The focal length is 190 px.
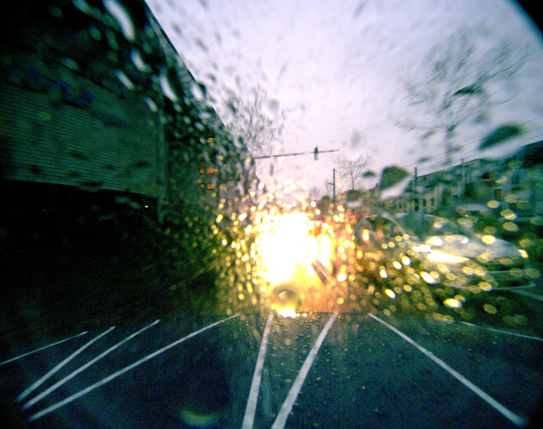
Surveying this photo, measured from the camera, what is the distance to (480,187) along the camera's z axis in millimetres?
7306

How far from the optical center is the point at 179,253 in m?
7.40

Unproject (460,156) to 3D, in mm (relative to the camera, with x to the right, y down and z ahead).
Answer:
(7520, -2393, 7613)

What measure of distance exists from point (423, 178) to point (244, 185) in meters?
51.5

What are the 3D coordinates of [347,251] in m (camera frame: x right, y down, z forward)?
(2.87, 1.34, 7.34)

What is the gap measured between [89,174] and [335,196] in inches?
1093

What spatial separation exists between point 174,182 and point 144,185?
16.9m

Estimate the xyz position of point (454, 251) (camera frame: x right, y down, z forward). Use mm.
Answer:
(3870, 729, 4054)

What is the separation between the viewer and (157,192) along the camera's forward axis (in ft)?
71.6

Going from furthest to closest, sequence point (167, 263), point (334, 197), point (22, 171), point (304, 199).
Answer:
point (304, 199) → point (334, 197) → point (22, 171) → point (167, 263)

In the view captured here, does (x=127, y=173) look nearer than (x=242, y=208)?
Yes

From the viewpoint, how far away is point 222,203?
3810cm

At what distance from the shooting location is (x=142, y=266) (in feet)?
18.4

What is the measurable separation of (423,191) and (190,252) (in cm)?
6696

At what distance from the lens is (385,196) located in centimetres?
7562

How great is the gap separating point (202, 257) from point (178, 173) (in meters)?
33.9

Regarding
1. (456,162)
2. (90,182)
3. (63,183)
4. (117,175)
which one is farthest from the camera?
(117,175)

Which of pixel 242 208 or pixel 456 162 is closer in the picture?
pixel 456 162

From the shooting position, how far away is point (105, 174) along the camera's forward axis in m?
15.8

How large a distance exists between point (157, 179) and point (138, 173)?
117 inches

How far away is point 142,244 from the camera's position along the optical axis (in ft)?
34.9

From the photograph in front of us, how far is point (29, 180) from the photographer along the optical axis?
12260 millimetres

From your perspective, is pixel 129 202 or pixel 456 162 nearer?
pixel 456 162
